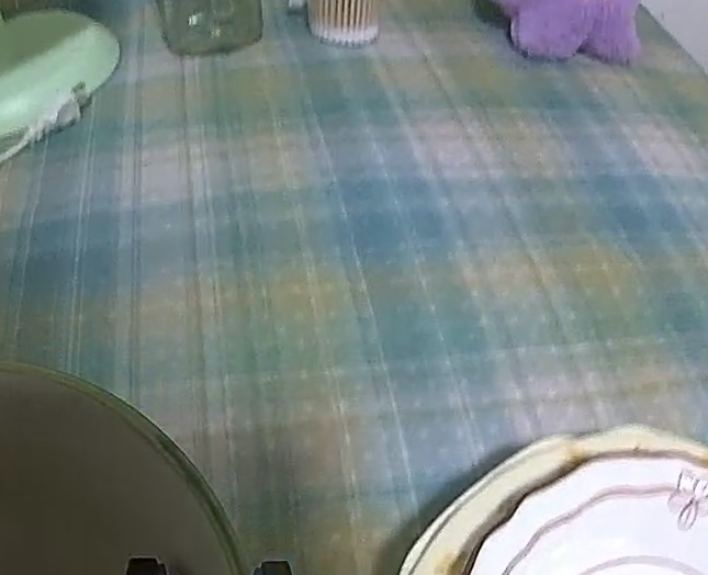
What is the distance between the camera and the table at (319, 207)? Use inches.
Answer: 14.7 inches.
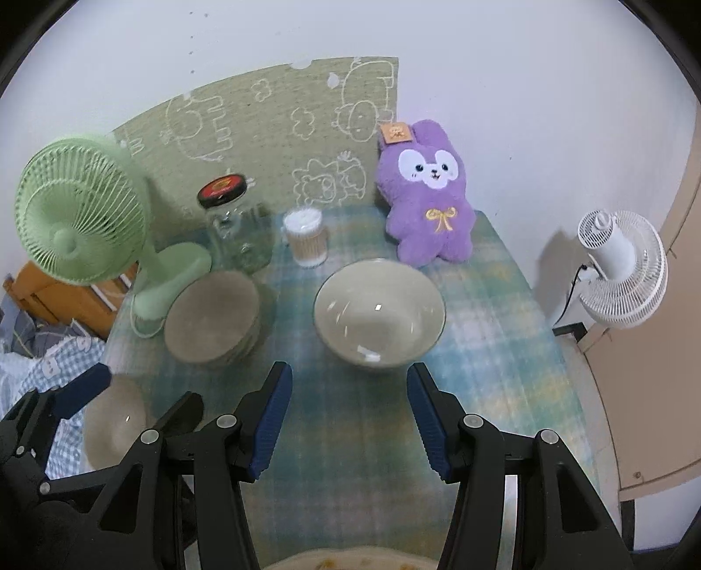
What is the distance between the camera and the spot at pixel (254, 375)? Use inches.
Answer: 11.5 inches.
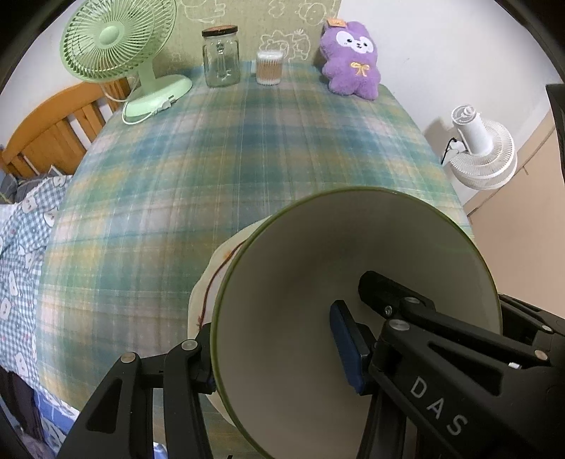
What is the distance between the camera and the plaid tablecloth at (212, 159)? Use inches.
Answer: 10.4 inches.
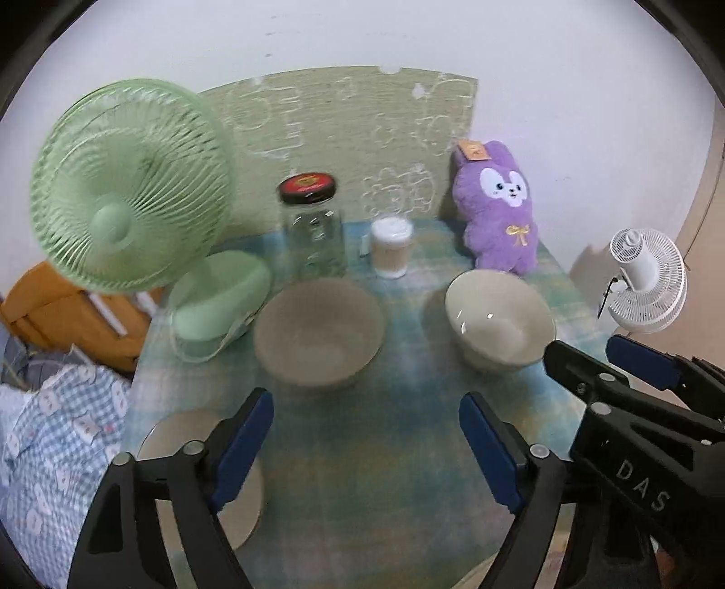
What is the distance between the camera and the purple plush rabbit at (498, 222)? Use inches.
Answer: 13.7 inches.
